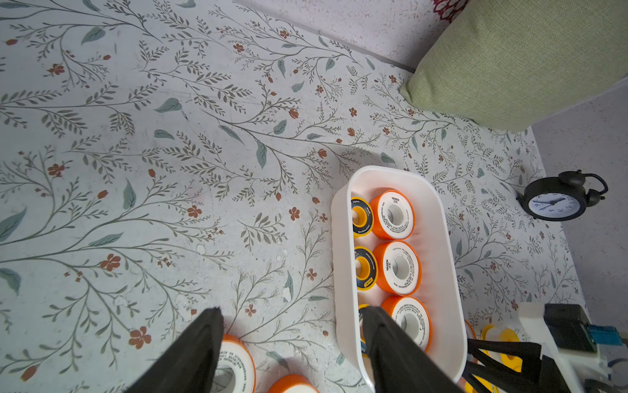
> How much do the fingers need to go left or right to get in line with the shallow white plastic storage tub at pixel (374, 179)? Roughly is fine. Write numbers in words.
right eleven centimetres
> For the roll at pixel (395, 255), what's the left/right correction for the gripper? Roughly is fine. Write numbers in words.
right fourteen centimetres
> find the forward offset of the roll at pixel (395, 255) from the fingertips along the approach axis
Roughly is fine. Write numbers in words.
eighteen centimetres
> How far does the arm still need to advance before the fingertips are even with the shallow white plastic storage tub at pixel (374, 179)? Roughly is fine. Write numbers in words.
twenty-three centimetres
